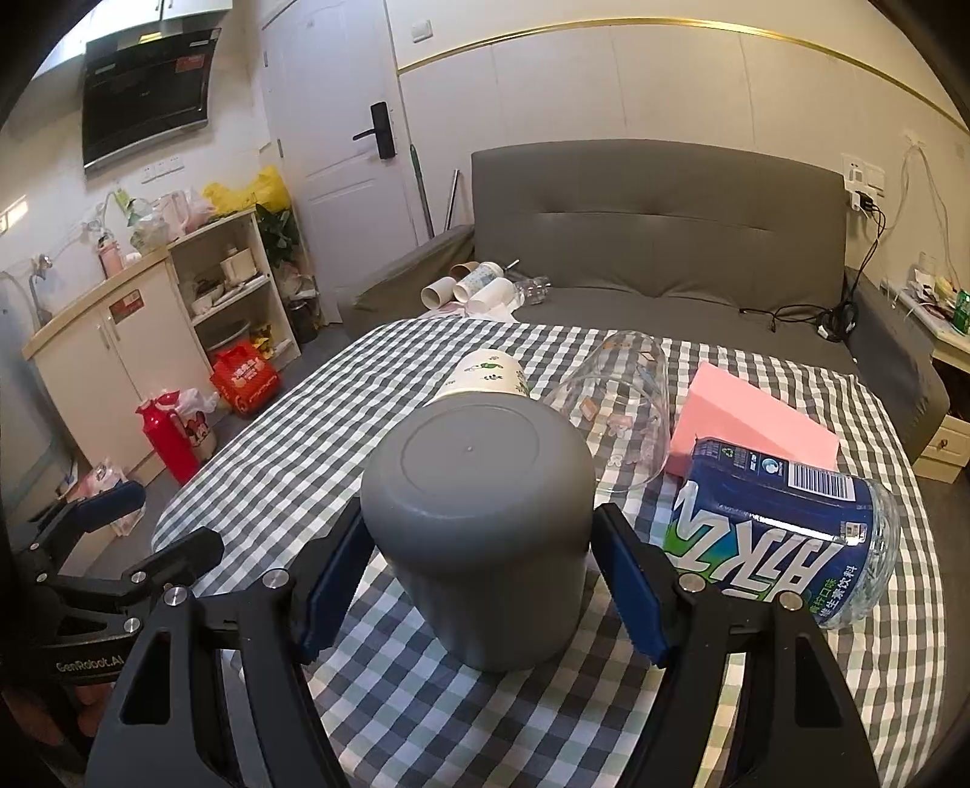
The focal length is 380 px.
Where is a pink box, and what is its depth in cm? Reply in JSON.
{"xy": [722, 406], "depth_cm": 16.1}
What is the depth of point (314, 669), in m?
0.13
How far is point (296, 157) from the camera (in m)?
1.41
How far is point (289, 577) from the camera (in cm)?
7.2
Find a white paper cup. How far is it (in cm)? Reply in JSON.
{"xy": [439, 291], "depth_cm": 102.9}
